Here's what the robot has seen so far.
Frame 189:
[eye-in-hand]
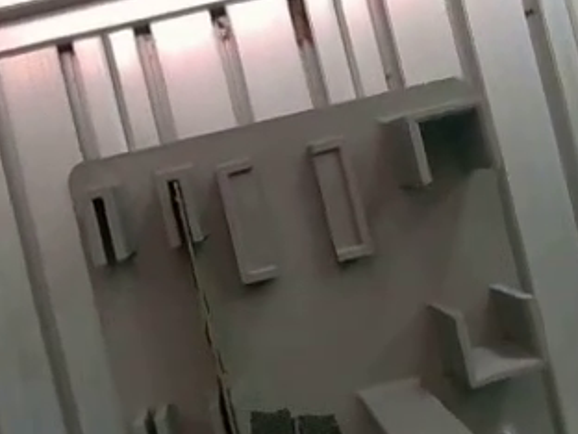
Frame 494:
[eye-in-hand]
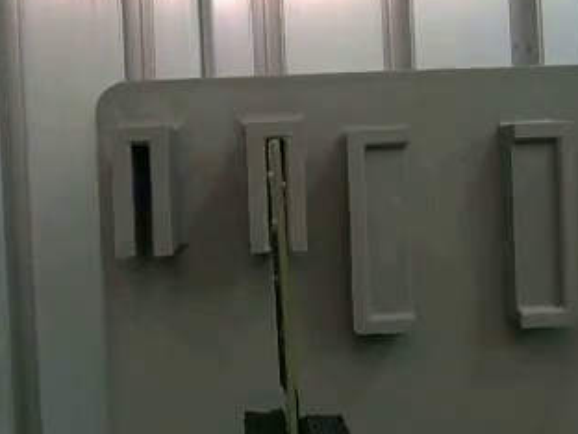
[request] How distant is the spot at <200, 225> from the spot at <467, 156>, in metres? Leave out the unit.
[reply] 0.081
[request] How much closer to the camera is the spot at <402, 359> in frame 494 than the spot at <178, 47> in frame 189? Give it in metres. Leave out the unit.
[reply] 0.141
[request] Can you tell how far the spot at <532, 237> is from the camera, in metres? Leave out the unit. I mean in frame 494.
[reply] 0.215
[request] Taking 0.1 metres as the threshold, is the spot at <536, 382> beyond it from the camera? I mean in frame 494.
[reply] yes
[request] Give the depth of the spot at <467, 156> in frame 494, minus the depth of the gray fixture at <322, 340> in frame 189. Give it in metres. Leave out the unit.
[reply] -0.151
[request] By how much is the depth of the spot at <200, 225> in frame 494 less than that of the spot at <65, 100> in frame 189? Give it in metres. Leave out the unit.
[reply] 0.144
